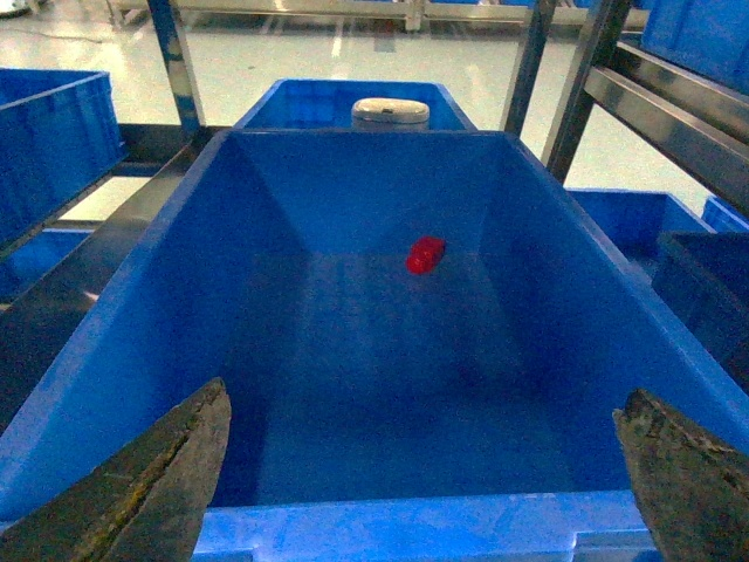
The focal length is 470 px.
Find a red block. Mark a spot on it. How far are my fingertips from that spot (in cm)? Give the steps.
Where the fingertips would meet: at (424, 397), depth ≈ 10.1 cm
Red block: at (425, 253), depth ≈ 61.7 cm
Ahead = object depth − fingertip depth = 61.7 − 10.1 = 51.6 cm
Right of the fingertips ≈ 4.7 cm
Down from the fingertips ≈ -7.2 cm
Total distance = √(ahead² + right² + down²) = √(51.6² + 4.7² + (-7.2)²) = 52.3 cm
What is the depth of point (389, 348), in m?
0.514
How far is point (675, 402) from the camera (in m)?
0.266
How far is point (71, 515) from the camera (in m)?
0.063
